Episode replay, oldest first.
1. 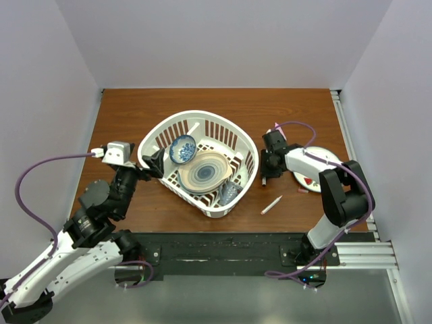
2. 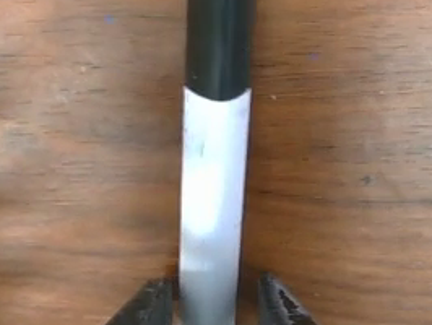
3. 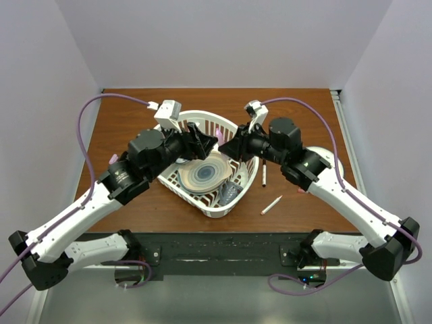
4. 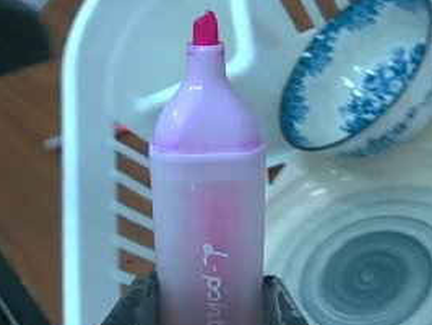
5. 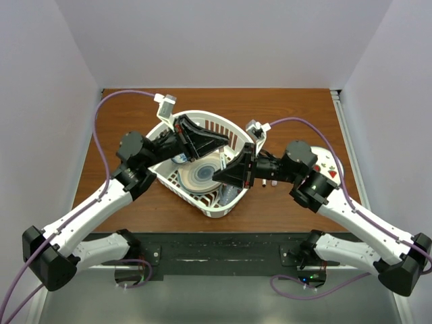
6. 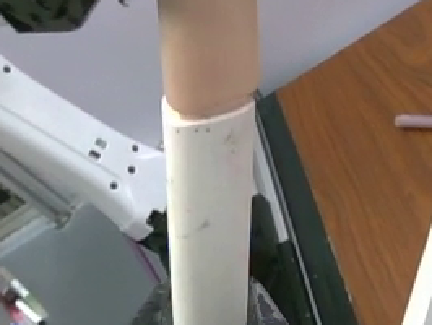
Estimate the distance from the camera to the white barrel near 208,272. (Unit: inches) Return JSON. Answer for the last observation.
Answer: {"estimate_in": 3.8}
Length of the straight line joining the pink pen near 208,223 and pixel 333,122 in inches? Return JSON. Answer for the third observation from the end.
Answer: {"estimate_in": 12.8}
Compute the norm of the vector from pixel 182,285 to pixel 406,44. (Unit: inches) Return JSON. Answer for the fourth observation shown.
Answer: {"estimate_in": 13.1}
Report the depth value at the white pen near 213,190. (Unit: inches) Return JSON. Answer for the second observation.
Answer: {"estimate_in": 5.0}
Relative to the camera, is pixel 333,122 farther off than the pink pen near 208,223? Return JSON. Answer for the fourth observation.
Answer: {"estimate": true}
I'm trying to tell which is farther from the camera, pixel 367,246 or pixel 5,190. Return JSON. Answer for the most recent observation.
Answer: {"estimate": "pixel 5,190"}
